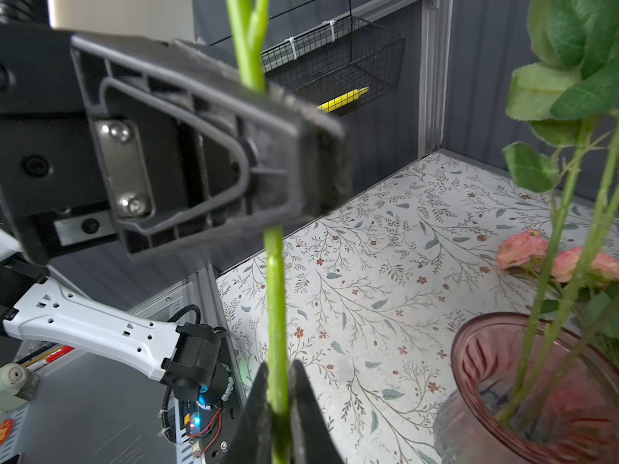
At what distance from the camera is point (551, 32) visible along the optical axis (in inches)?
6.53

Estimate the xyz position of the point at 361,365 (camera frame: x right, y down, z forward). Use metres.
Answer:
(0.082, 0.201, 0.437)

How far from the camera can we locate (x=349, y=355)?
45.1 cm

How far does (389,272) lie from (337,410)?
25.5cm

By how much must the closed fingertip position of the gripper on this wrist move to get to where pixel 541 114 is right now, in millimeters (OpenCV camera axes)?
(163, -122, 93)

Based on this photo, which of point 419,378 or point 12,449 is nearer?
point 419,378

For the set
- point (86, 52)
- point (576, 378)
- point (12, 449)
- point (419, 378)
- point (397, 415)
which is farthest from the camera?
point (12, 449)

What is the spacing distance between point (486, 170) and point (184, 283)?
813 millimetres

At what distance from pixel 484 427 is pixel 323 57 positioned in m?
0.600

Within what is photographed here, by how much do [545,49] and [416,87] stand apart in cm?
62.9

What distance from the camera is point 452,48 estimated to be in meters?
0.659

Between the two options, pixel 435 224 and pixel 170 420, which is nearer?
pixel 170 420

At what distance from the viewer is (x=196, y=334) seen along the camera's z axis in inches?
14.97

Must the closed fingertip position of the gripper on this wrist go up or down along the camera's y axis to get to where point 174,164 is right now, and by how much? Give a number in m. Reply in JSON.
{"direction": "up", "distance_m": 0.069}

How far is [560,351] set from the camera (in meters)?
0.220

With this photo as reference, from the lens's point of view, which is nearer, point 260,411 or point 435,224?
point 260,411

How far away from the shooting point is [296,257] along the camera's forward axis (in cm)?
63.4

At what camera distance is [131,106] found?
0.223ft

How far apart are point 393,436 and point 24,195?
0.447 meters

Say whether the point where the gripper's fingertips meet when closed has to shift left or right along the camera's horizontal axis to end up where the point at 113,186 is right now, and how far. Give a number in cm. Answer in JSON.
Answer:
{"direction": "left", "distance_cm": 5.0}

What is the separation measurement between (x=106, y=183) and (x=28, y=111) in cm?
2.7

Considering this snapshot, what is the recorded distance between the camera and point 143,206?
0.080 m

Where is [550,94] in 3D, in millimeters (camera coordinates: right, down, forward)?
(152, -82, 181)

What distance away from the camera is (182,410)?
0.434 metres

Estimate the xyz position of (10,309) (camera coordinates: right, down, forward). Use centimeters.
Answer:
(-35.8, 8.7, 27.5)

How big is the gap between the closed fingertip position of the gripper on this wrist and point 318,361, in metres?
0.396

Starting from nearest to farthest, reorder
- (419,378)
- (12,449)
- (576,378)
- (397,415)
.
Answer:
(576,378), (397,415), (419,378), (12,449)
